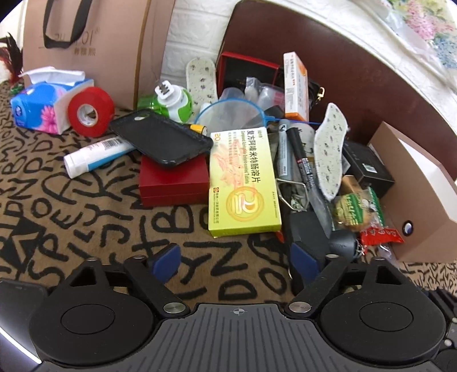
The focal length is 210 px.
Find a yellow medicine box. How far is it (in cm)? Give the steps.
Pixel: (243, 183)
Endpoints: (209, 185), (275, 179)
Size in the image = √((275 - 209)² + (185 - 179)²) = 66 px
Actual size ≈ 6.6 cm
Distance from the camera = focal length · actual size / size in the image = 210 · 6.6 / 66 = 21.0 cm
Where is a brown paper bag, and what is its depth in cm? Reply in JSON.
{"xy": [85, 46], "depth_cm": 21.5}
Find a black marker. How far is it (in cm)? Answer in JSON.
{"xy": [300, 154], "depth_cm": 25.0}
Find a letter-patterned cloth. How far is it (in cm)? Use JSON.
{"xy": [71, 206], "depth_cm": 17.2}
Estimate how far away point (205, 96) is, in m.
0.356
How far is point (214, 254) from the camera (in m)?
0.196
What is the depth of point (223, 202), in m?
0.203
